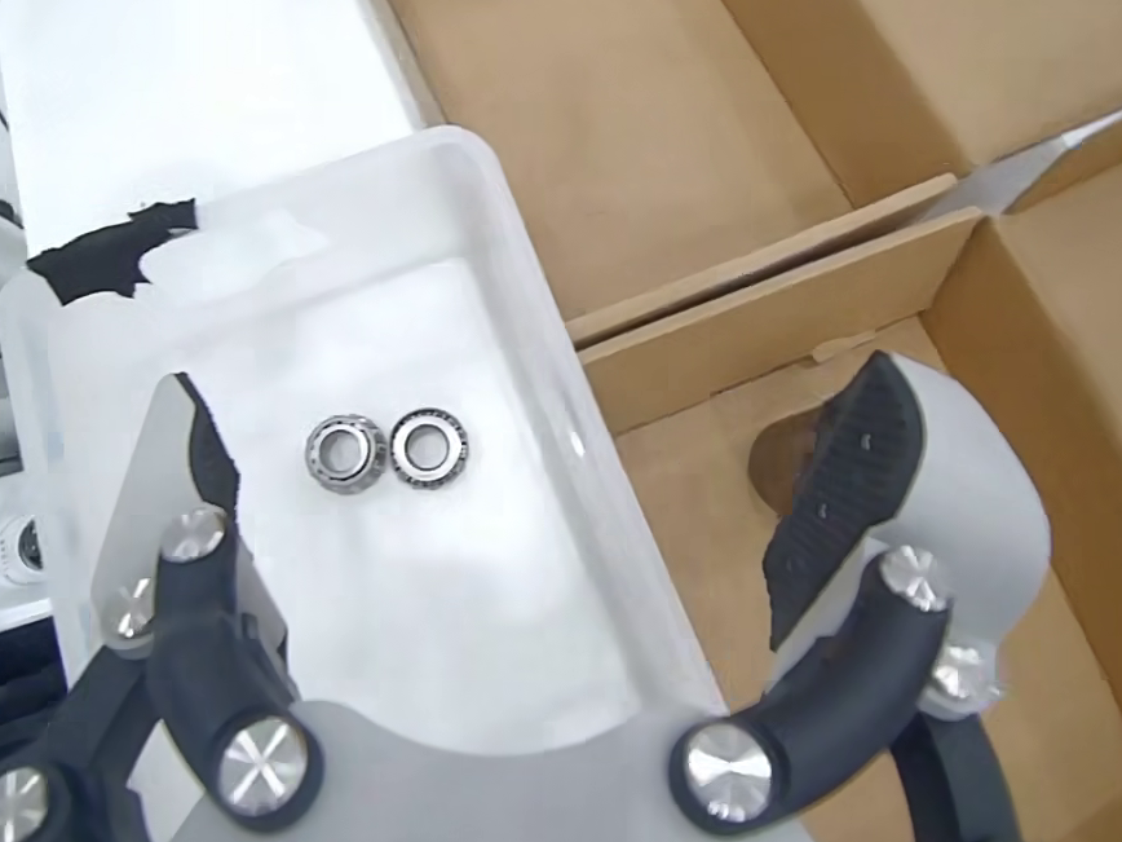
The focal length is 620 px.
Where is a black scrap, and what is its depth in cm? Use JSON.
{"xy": [110, 250], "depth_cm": 23.1}
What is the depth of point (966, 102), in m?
0.275
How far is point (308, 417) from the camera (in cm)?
30.8
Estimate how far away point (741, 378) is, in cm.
30.0
